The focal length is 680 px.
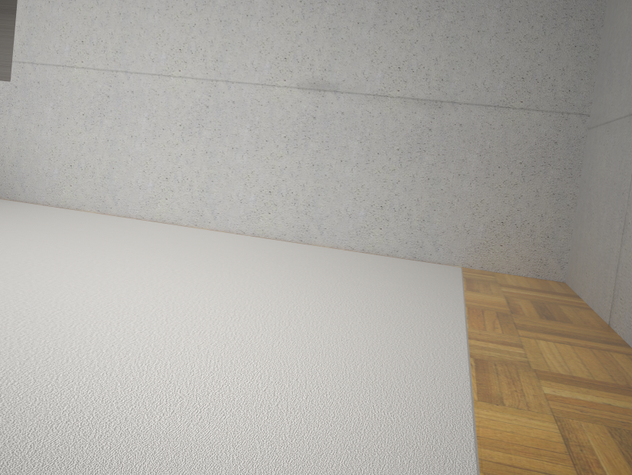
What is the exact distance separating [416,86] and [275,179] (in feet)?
4.18

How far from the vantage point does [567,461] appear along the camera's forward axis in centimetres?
173

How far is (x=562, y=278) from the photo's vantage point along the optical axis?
4.90m

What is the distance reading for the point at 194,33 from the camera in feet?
17.3

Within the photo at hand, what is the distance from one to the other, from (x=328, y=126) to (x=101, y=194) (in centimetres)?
200

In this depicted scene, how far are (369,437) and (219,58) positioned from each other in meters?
4.12

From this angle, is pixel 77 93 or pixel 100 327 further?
pixel 77 93

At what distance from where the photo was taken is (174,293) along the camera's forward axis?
9.81 ft

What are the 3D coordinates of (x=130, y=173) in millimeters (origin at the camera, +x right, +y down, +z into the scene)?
(-1528, -526, 5494)

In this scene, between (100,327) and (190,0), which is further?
(190,0)

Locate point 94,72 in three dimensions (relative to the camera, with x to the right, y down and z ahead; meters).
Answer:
(-1.84, -1.37, 5.48)

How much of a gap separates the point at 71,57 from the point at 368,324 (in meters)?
3.93

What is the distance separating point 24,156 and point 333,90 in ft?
8.96

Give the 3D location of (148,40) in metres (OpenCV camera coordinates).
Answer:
(-1.36, -1.59, 5.36)

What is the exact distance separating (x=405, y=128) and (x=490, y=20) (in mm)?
965

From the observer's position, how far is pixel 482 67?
4876 mm

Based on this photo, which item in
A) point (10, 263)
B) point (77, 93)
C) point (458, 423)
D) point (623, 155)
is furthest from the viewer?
point (77, 93)

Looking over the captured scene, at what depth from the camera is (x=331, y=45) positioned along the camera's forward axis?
507 centimetres

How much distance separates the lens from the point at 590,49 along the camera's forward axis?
4.72m

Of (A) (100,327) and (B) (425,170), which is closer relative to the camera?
(A) (100,327)

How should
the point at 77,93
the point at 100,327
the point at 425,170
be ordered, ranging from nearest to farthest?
the point at 100,327, the point at 425,170, the point at 77,93

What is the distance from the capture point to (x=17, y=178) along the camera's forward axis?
18.7 ft

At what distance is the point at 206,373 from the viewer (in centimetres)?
201
